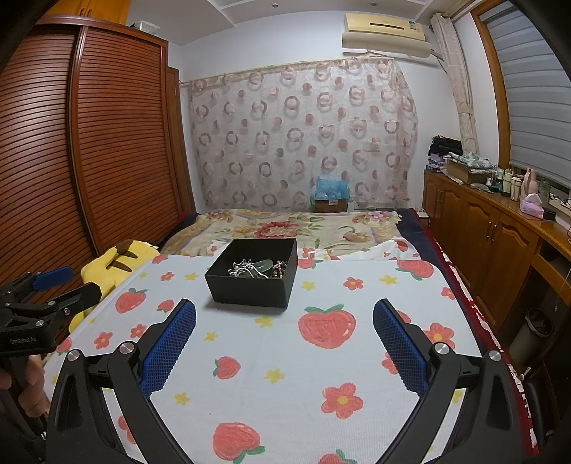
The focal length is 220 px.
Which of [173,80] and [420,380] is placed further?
[173,80]

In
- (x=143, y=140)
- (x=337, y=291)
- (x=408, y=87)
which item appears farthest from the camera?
(x=408, y=87)

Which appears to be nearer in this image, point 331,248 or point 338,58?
point 331,248

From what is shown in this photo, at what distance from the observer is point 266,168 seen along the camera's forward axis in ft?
6.96

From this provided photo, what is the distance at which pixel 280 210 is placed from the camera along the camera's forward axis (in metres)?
2.29

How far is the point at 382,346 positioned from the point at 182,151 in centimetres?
243.4

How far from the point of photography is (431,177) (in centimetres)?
169.5

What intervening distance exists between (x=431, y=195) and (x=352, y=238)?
1282mm

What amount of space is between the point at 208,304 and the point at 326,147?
6.449ft

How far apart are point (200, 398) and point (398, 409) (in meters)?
0.22

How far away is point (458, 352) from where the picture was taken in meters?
0.19

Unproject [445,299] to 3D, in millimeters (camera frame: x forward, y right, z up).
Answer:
(278, 263, -96)

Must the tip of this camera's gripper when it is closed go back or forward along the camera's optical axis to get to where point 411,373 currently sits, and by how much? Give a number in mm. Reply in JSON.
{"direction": "back", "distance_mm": 69}

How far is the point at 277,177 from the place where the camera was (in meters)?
2.15

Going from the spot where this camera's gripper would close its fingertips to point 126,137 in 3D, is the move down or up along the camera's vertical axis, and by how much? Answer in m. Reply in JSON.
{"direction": "up", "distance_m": 0.579}

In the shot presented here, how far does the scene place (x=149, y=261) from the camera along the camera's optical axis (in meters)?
0.51

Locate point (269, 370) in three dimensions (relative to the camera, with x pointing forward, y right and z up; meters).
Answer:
(0.228, -0.018, -0.153)

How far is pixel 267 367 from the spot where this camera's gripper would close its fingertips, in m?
0.16

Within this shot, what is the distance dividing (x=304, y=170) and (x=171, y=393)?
211.0cm

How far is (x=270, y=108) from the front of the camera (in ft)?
6.09

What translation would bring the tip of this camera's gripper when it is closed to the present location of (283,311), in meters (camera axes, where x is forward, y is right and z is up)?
(0.189, -0.002, -0.069)

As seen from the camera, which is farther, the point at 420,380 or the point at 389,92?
the point at 389,92

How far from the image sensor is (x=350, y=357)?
230 millimetres

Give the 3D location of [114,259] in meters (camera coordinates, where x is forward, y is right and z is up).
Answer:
(0.631, -0.629, -0.068)

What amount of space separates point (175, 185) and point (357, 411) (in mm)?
1499

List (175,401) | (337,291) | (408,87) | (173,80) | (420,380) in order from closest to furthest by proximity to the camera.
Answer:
(420,380), (175,401), (337,291), (408,87), (173,80)

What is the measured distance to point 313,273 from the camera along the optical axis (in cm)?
39.9
